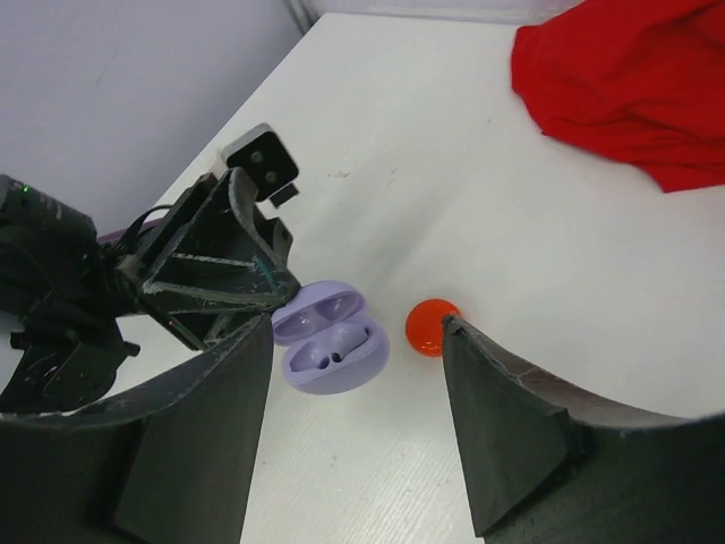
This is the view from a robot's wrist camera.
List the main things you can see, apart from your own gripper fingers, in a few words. Open purple case, orange-red round object, red cloth, black robotic gripper, white table
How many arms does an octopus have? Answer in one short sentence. An octopus has eight arms.
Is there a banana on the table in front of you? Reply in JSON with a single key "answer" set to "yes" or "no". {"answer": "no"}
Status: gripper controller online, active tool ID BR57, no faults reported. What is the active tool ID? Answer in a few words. BR57
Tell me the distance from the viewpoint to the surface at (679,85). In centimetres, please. Looks like 32.8 cm.
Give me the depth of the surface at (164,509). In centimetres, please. 6.9 cm from the camera.
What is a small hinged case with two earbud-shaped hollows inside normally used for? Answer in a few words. Storing and charging earbuds
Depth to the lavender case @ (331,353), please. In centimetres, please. Roughly 19.0 cm.
